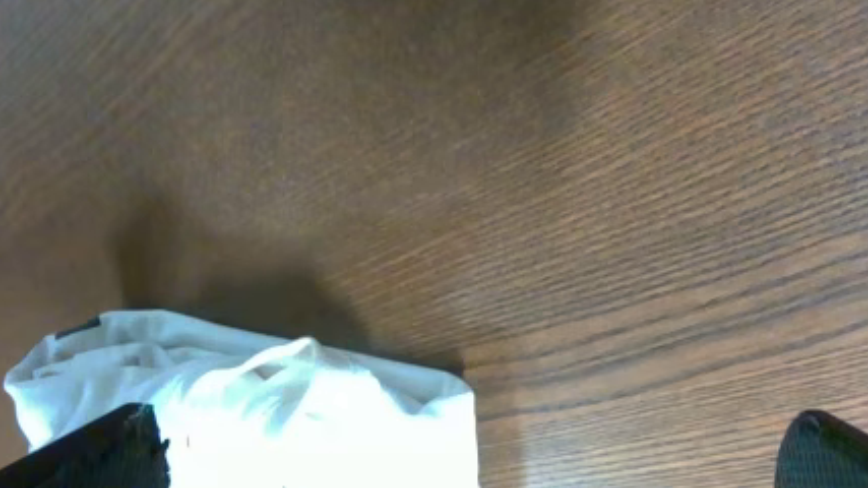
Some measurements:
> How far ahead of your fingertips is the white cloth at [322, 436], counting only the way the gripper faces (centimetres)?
approx. 10.9 centimetres
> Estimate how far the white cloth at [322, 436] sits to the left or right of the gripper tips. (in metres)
0.055 metres to the left
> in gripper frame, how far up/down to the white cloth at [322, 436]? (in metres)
0.106 metres down
